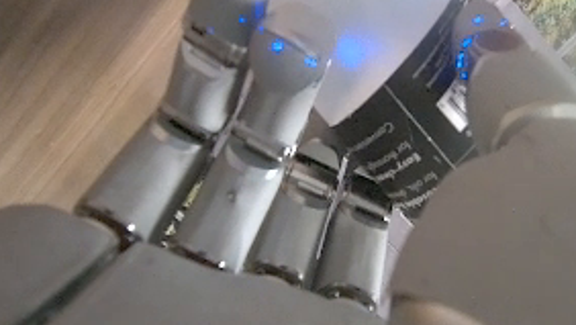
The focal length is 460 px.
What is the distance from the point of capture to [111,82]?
0.251 metres

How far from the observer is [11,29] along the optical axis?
15.0 centimetres

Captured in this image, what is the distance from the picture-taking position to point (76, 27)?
0.179m

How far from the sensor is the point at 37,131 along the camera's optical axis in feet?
0.743

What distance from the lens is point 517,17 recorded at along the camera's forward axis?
2.082ft

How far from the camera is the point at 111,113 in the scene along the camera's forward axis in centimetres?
29.4

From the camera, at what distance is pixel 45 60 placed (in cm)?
18.1

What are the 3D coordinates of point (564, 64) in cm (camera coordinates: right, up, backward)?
(41.6, 13.6, -63.6)

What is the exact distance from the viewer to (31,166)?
10.14 inches

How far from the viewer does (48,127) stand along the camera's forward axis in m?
0.233
